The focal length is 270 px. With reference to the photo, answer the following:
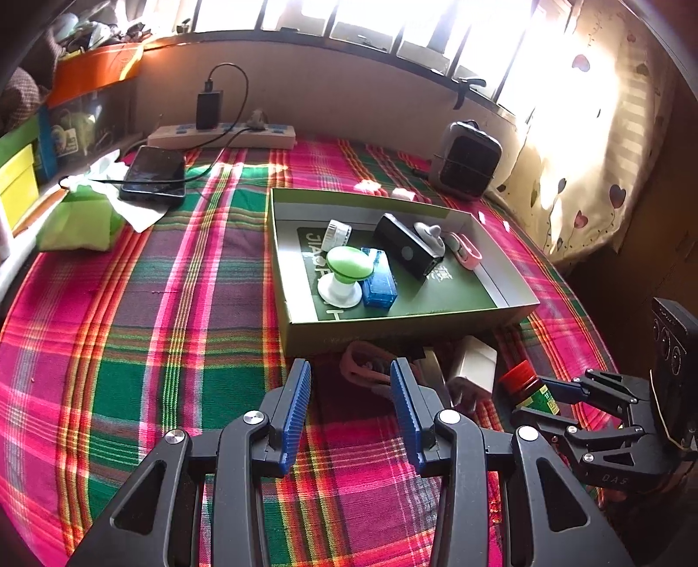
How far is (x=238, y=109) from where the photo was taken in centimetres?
40.9

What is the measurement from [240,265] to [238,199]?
0.300 ft

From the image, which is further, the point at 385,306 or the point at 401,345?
the point at 385,306

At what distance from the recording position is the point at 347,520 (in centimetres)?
10.2

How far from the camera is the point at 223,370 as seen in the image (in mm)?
141

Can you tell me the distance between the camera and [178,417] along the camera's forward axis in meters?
0.113

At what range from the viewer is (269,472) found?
0.065m

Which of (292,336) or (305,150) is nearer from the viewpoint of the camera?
(292,336)

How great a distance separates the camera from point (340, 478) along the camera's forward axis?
0.386 feet

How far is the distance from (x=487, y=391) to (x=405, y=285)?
4.45 inches

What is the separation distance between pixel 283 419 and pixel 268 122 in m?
0.557

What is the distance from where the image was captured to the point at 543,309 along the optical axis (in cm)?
28.0

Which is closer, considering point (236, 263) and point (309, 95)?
point (236, 263)

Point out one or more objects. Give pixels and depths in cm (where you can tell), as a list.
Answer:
- worktop (131, 340): 12.9 cm
- heart-print curtain (584, 144)
- dark phone (154, 175): 21.7 cm
- power strip (223, 134): 32.8 cm

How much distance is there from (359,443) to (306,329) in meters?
0.071

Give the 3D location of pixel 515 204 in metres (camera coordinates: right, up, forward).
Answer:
(0.444, 0.244, 0.583)

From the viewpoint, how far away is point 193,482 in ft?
0.182

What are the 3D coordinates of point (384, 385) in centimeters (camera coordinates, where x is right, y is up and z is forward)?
(2.1, -5.2, 14.8)
